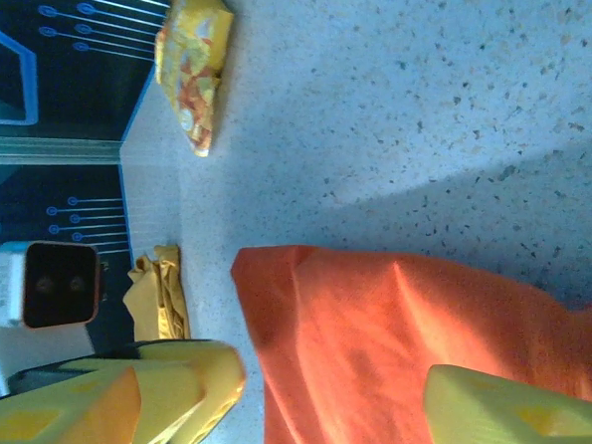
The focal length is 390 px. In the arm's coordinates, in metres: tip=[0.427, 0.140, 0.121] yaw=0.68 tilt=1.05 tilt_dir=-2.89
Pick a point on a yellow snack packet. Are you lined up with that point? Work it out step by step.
Yellow snack packet: at (192, 73)
Where the gripper would land, going straight down: (456, 333)
Gap right in the image ~ -0.267 m
Gap up in the image ~ 0.163 m
Image right, in the arm's axes = (cos(yaw), sin(yaw)) = (cos(0.68), sin(0.68)) = (0.778, 0.629)
Image up, in the arm's axes = (-sin(yaw), cos(yaw)) = (-0.629, 0.778)
Move = gap right * image right + gap up * image up = -0.267 * (0.778, 0.629) + 0.163 * (-0.629, 0.778) = (-0.310, -0.041) m
Target = tip + move = (0.427, 0.140) + (-0.310, -0.041) = (0.117, 0.099) m
Length of the move = sqrt((-0.310)**2 + (-0.041)**2) = 0.313 m
Lined up (within 0.02 m)? 0.313 >= 0.02, so no
